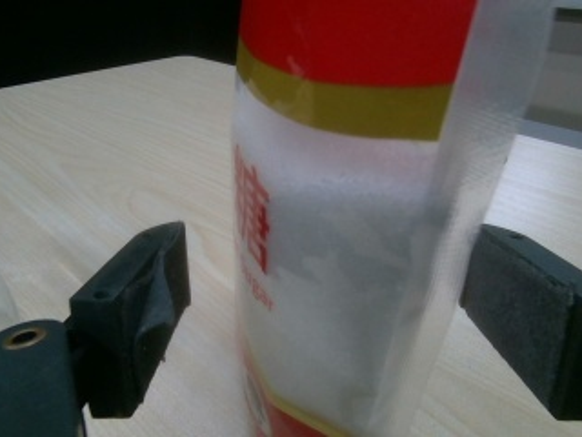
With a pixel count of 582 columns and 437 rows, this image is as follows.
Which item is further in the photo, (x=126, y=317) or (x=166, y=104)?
(x=166, y=104)

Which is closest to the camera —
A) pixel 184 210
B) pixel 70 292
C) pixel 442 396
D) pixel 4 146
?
pixel 442 396

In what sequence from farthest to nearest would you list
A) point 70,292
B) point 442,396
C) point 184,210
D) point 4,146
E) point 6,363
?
point 4,146 > point 184,210 > point 70,292 > point 442,396 > point 6,363

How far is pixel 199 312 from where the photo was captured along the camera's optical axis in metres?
0.199

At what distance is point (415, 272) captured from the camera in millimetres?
61

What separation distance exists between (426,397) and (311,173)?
0.449 ft

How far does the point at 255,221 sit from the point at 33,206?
27.4 cm

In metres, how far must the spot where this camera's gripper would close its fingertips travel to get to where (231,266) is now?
0.125

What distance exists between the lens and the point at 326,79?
54 mm

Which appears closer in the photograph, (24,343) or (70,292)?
(24,343)

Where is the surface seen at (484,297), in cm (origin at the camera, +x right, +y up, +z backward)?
(4.4, -1.8, -8.9)

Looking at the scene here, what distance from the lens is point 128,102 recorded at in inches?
18.50

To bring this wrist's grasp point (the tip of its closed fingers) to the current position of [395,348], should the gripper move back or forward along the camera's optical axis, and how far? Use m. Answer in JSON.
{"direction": "back", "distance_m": 0.041}

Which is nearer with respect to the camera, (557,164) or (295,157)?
(295,157)

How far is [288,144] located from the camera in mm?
64

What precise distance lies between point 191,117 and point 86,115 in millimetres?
121

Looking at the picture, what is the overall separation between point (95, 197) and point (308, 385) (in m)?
0.262

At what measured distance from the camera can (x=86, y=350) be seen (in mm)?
67

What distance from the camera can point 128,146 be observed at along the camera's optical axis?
1.205 feet

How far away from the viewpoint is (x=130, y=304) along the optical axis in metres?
0.070

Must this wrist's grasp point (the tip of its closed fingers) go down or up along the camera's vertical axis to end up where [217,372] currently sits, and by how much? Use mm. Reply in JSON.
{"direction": "down", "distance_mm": 60}

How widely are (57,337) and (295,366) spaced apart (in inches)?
1.84

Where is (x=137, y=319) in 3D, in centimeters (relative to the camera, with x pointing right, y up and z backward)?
(-2.8, -1.9, -7.2)

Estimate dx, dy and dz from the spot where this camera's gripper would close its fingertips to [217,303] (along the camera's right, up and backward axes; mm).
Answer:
(-46, -37, -91)

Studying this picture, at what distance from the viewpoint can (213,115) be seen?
0.434 metres

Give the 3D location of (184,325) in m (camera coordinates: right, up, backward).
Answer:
(-0.052, -0.052, -0.192)

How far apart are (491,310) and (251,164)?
0.061 meters
